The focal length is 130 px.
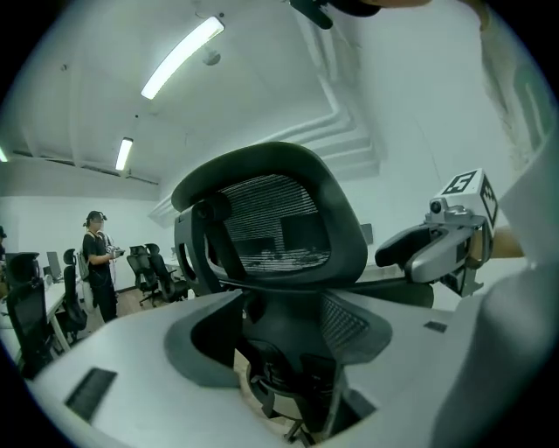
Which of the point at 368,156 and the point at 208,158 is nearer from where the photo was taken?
the point at 368,156

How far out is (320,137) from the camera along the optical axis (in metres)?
1.19

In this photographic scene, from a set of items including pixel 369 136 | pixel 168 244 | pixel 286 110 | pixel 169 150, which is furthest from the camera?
pixel 168 244

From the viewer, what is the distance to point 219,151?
2.06 m

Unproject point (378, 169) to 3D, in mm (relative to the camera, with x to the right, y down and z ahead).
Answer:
(1116, -630, 1235)

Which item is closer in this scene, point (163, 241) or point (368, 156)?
point (368, 156)

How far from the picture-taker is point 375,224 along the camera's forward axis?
129.7 centimetres

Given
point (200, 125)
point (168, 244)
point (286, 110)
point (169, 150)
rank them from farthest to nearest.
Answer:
point (168, 244), point (169, 150), point (200, 125), point (286, 110)

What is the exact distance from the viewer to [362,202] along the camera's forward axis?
1.35m

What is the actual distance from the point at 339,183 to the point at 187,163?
10.001ft

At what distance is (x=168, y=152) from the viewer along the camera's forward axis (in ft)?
7.37

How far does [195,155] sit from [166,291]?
99.93 inches

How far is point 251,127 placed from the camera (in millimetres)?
1749

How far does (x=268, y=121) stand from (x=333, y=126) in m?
1.05

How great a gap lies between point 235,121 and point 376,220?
8.290ft

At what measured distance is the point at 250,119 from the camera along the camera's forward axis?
1.72 meters

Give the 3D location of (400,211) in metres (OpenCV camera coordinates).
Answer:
(1.196, -0.133, 1.047)

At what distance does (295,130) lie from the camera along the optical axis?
1.08 meters

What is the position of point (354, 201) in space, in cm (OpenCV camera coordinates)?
(84.7, -26.4, 139.1)

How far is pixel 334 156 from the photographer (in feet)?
4.70

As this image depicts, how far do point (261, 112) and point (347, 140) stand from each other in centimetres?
134.1

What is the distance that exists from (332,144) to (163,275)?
2.59 meters

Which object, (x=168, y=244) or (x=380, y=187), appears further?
(x=168, y=244)
